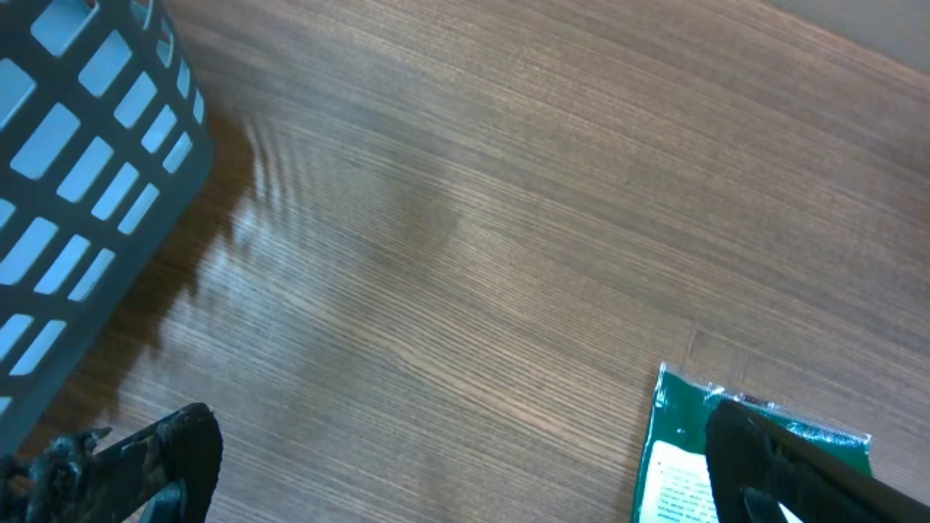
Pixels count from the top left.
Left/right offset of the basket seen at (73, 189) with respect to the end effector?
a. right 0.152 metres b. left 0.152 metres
b.
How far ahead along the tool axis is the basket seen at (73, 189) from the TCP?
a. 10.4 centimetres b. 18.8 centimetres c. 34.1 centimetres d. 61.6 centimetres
a.
